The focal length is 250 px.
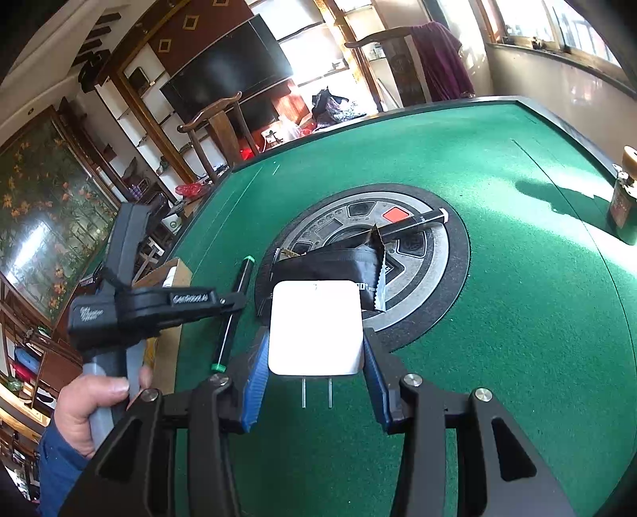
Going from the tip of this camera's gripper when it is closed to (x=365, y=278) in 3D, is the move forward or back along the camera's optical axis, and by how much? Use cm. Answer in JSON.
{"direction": "forward", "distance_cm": 4.4}

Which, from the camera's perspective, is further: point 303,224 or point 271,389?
point 303,224

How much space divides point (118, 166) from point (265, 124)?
91.97 inches

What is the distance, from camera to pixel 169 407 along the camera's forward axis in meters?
0.062

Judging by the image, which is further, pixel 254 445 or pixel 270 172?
pixel 270 172

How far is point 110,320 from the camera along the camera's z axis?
116 mm

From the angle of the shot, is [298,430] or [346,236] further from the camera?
[346,236]

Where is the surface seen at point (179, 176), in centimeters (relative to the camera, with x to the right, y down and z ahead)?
(-171.5, -117.3, 257.8)

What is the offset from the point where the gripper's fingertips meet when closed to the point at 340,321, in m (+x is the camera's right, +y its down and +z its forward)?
(0.011, -0.011, -0.011)

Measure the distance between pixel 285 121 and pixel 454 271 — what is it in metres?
1.949

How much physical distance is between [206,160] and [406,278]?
1009 millimetres

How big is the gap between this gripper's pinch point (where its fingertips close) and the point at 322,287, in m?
0.027

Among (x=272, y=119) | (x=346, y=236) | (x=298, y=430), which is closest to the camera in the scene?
(x=298, y=430)

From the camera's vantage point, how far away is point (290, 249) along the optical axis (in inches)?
11.70

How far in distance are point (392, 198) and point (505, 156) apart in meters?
0.189

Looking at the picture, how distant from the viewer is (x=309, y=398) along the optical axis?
170 mm

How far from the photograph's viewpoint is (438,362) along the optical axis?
0.479ft

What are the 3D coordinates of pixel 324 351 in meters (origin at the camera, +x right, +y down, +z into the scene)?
(0.004, 0.038, 0.110)

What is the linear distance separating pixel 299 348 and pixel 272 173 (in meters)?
0.480

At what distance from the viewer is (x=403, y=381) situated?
0.240 ft

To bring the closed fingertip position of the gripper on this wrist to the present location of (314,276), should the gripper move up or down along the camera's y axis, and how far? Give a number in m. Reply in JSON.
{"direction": "up", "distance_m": 0.032}

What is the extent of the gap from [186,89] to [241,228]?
2352 mm

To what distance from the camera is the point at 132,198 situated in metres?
2.599

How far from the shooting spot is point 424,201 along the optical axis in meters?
0.251

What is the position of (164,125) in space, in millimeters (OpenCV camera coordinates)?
(-1745, -1664, 2066)

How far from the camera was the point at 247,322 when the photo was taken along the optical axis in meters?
0.250

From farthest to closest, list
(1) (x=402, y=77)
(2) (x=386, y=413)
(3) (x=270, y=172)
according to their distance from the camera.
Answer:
1. (1) (x=402, y=77)
2. (3) (x=270, y=172)
3. (2) (x=386, y=413)
